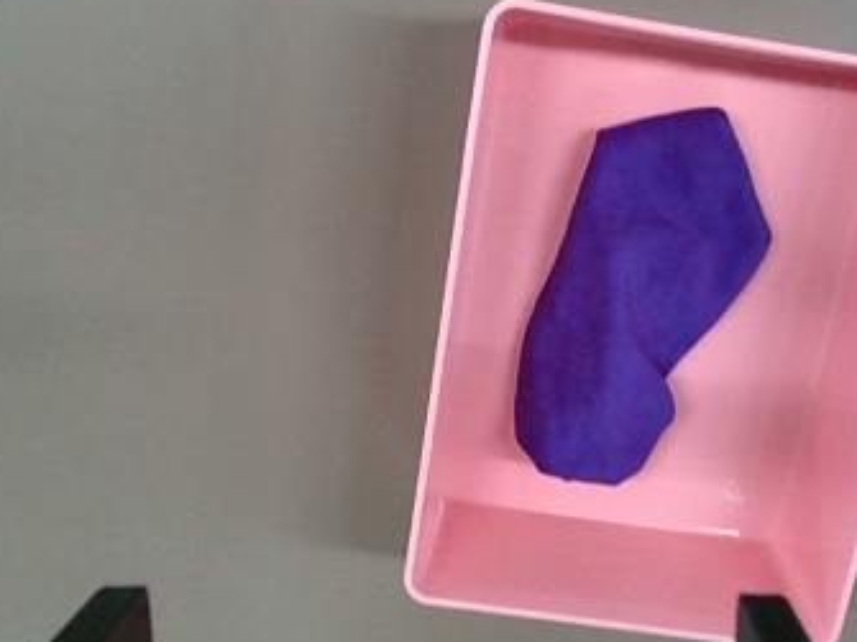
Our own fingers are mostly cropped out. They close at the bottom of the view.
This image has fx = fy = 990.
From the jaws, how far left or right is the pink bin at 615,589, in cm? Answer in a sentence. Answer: The lateral move that lines the hand up with the pink bin at 615,589 is 6.9 centimeters to the right.
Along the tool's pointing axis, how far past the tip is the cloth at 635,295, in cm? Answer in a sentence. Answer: Measured along the approach axis, the fingertips are short of the cloth at 635,295 by 40.3 centimeters.
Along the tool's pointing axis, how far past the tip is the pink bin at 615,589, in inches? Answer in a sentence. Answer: To be level with the pink bin at 615,589, the gripper must still advance 15.1 inches.
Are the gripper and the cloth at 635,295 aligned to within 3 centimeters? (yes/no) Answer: No
